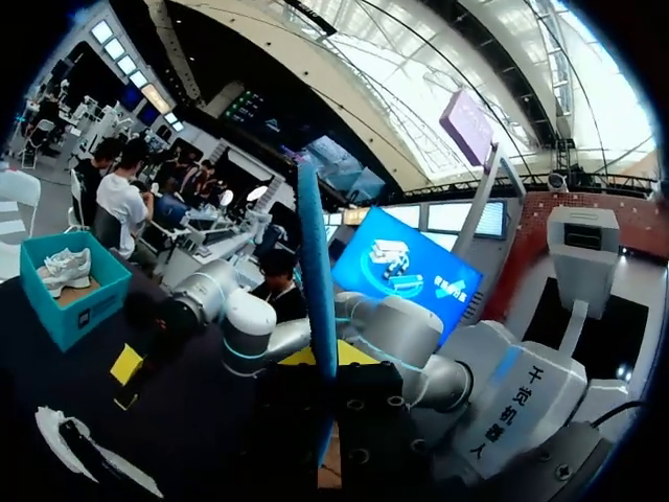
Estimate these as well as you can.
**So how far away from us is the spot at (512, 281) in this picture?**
About 1.77 metres

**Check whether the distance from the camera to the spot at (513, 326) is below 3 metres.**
Yes

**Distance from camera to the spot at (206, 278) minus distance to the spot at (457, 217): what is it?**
About -2.66 metres

